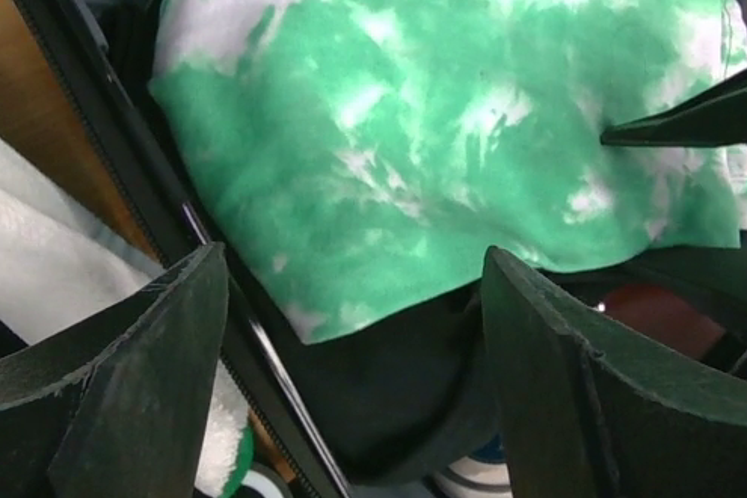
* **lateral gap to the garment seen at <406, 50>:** Right: 2 centimetres
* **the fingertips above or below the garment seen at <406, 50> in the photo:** Below
